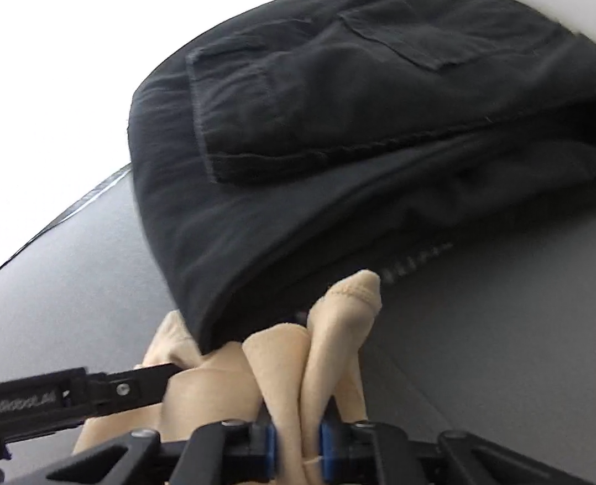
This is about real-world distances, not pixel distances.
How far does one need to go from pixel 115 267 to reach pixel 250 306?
250 mm

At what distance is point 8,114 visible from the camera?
1.391 ft

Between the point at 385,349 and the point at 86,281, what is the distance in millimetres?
333

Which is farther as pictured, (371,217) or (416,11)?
(416,11)

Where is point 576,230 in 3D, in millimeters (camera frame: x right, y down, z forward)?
(184, -15, 230)

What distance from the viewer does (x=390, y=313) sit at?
0.238 m

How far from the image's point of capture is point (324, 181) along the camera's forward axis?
0.213 meters

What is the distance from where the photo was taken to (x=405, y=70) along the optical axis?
0.764ft

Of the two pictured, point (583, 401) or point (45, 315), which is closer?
point (583, 401)

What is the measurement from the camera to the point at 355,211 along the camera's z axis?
21.0 cm

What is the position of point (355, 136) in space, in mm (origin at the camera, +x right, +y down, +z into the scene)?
(31, -59, 221)

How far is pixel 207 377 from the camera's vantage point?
0.533 ft

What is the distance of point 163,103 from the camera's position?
0.313 meters

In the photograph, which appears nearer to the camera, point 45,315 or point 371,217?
point 371,217

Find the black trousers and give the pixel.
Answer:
(348,140)

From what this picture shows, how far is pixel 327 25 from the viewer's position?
30.2 cm

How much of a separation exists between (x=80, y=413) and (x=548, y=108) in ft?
1.025

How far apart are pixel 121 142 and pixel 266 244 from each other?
435mm

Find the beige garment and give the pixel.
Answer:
[325, 356]
